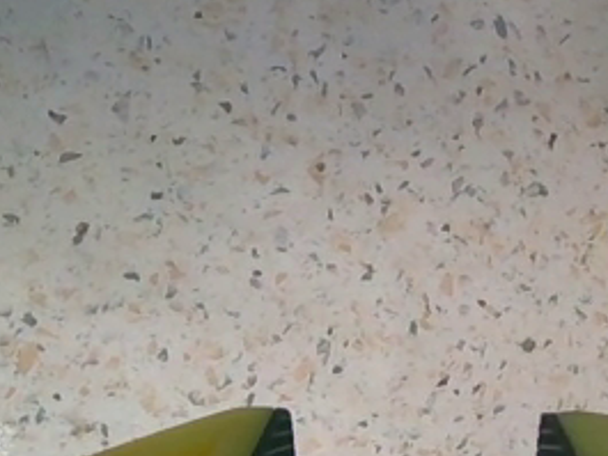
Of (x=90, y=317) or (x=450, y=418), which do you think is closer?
(x=90, y=317)

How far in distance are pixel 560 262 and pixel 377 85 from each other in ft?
0.209

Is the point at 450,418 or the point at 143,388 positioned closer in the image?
the point at 143,388

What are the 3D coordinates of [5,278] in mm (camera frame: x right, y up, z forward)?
(-53, -9, 170)

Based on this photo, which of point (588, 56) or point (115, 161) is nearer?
point (115, 161)

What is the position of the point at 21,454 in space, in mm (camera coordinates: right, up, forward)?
(-51, -41, 177)

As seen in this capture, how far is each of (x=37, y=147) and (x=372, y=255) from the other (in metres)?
0.071

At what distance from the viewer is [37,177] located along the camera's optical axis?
16.8 centimetres

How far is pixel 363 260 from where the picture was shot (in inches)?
7.54

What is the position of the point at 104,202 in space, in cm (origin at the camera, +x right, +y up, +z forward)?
(-3.7, 0.5, 17.2)

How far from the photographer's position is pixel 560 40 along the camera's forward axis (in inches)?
7.75

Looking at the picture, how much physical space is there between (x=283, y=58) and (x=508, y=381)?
93 mm

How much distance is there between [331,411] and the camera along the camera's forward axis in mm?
196

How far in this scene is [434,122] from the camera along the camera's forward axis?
0.191m

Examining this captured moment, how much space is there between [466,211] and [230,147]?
2.19 inches

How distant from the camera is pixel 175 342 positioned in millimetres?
182

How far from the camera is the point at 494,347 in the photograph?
207 millimetres

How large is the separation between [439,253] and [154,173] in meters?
0.065

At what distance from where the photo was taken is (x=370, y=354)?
19.7 centimetres

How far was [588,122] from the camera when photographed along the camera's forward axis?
0.667 feet

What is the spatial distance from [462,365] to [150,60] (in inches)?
3.81
